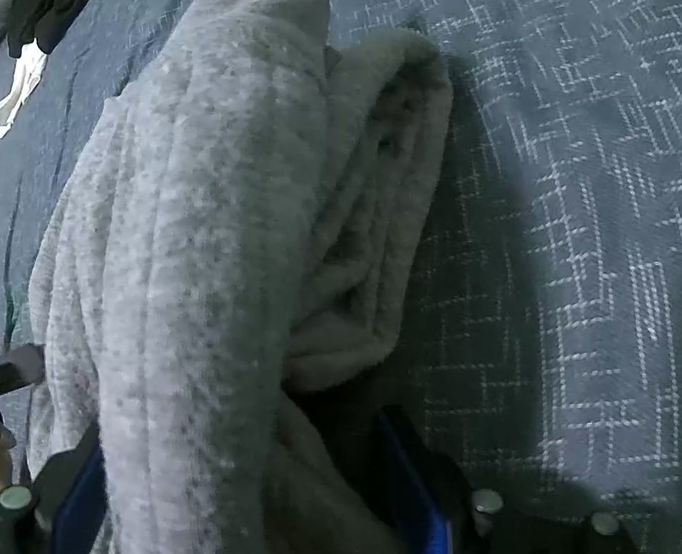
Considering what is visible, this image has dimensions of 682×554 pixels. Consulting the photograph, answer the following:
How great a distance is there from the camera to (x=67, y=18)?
17.99 inches

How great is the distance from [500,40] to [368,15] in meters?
0.071

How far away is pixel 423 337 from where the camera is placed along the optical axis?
139 millimetres

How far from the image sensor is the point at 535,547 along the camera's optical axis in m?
0.070

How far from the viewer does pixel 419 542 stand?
0.081 meters

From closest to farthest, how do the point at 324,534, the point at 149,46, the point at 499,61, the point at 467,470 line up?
the point at 324,534
the point at 467,470
the point at 499,61
the point at 149,46

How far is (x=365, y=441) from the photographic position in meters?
0.140

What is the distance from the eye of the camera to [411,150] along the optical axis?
0.145m

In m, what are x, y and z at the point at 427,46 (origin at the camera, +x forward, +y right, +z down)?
(0.141, 0.034, -0.081)

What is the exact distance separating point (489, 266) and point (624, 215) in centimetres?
4.7

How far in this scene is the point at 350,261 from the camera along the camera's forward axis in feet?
0.422

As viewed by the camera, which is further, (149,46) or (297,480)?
(149,46)

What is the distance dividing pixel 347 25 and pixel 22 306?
1.300 feet

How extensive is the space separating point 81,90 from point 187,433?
44.2 centimetres

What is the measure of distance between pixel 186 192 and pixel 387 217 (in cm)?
7.7

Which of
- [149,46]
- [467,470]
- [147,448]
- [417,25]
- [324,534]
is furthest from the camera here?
[149,46]

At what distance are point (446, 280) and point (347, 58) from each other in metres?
0.076

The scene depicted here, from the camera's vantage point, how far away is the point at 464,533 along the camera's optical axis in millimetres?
73

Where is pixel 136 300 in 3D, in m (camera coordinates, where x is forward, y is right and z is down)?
(0.072, -0.036, 0.004)

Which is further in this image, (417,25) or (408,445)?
(417,25)

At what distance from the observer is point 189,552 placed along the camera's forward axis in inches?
2.51

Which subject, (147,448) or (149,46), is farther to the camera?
(149,46)

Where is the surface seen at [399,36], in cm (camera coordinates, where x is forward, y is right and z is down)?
(13.5, 2.4, -8.2)
